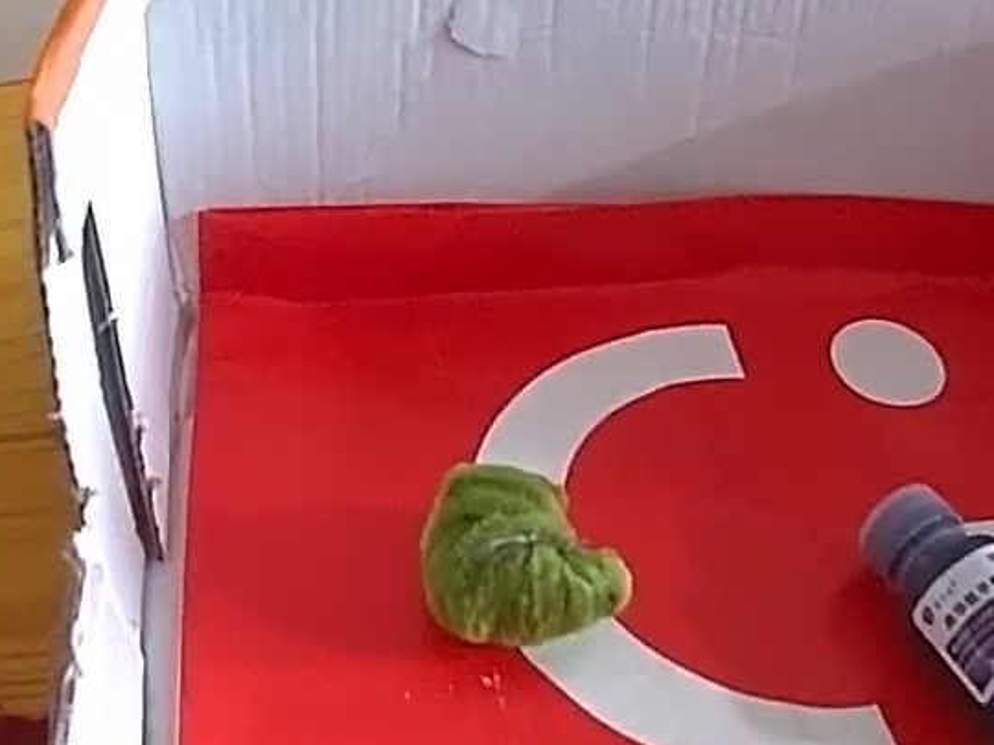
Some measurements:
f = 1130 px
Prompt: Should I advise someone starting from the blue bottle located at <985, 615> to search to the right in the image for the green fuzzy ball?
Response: No

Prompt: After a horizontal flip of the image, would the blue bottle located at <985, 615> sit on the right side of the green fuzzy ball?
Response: No

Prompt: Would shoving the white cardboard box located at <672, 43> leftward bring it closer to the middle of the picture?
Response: Yes

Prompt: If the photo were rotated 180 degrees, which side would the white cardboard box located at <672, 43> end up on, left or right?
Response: Left

